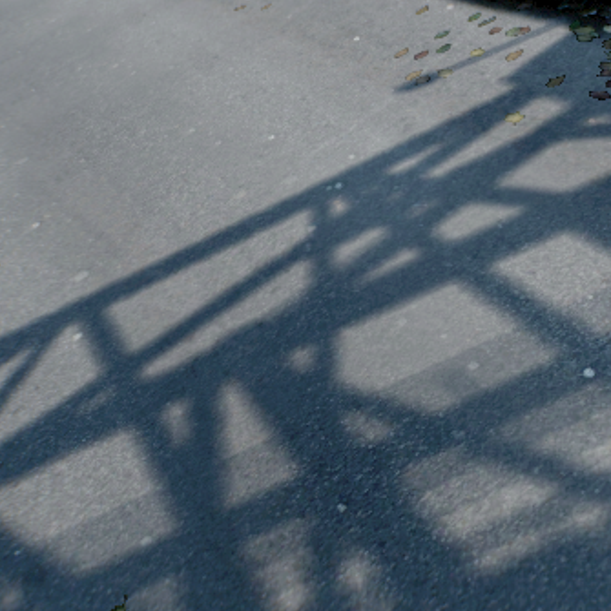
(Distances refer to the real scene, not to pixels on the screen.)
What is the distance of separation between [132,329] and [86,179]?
2.38 meters

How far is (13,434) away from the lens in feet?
12.6

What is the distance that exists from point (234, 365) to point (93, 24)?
25.8 feet

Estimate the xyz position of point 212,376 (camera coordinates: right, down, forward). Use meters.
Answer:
(-0.55, 0.43, 3.62)

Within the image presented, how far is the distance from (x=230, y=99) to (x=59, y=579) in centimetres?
466

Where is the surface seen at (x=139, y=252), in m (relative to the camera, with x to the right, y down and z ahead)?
(-1.30, -0.43, 4.73)

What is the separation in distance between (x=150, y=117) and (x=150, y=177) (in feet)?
4.04

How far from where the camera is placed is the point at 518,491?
2588 mm

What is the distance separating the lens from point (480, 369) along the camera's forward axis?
10.0 feet

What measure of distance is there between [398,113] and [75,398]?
3366mm

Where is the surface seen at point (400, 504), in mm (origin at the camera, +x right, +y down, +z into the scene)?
(452, 925, 2728)

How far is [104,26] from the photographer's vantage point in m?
8.99

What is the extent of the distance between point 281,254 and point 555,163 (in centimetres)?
202

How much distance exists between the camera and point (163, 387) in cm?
369

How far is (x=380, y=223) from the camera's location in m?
4.07

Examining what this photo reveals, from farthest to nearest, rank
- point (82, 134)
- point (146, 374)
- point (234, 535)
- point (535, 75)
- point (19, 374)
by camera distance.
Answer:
point (82, 134) → point (535, 75) → point (19, 374) → point (146, 374) → point (234, 535)

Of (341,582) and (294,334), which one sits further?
(294,334)

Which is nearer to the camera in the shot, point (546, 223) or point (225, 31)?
point (546, 223)

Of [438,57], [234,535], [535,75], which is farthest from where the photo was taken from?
[438,57]

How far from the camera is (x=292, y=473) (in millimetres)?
3017

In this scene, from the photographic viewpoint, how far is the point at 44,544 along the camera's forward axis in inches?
127

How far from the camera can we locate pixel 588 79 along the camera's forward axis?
4.44 m

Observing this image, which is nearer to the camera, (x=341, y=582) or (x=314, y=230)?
(x=341, y=582)
